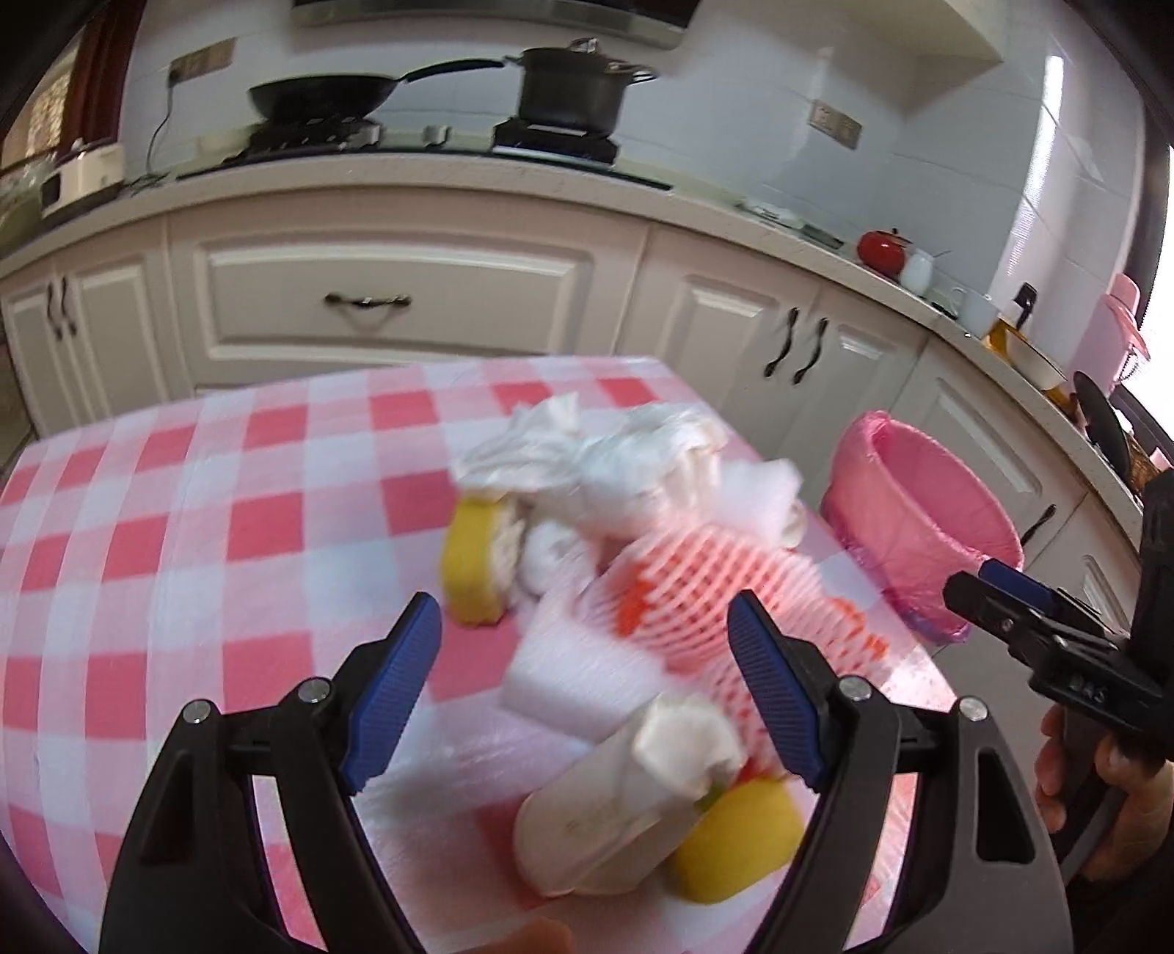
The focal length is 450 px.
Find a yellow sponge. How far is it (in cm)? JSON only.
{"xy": [483, 541], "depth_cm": 21.0}
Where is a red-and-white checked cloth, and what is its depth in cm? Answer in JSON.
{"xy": [213, 548], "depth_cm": 21.7}
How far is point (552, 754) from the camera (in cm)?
18.9
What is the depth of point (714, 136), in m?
0.862
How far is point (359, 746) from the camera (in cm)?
6.4
